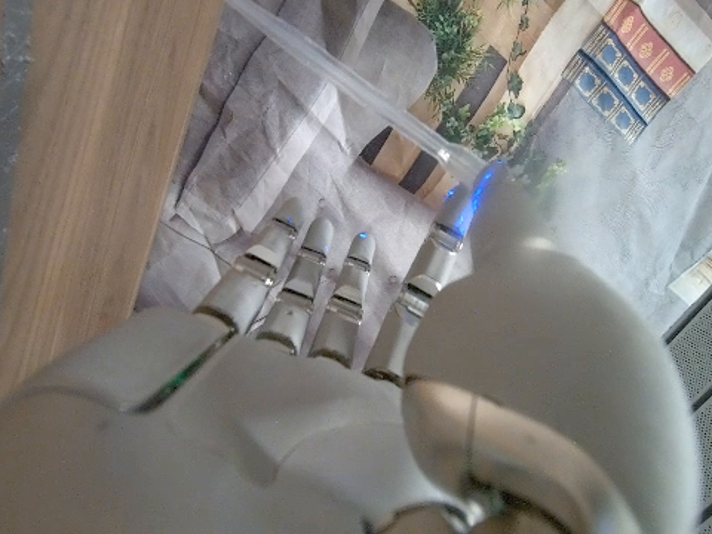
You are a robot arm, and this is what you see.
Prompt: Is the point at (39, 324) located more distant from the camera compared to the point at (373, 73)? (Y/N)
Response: N

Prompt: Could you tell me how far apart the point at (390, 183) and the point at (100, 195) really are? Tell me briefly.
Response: 14.2 in

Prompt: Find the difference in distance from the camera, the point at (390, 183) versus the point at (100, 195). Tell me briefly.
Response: The point at (390, 183) sits 6.9 in further back.

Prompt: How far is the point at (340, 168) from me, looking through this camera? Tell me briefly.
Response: It's about 19.4 in away.

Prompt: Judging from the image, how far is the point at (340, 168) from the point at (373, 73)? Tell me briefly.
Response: Best guess: 4.8 in.

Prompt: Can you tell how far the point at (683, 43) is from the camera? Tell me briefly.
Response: The camera is 16.6 in from the point at (683, 43).

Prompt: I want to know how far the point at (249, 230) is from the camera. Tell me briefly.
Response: It's about 19.8 in away.

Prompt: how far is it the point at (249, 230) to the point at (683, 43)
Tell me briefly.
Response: It's about 24.2 in.

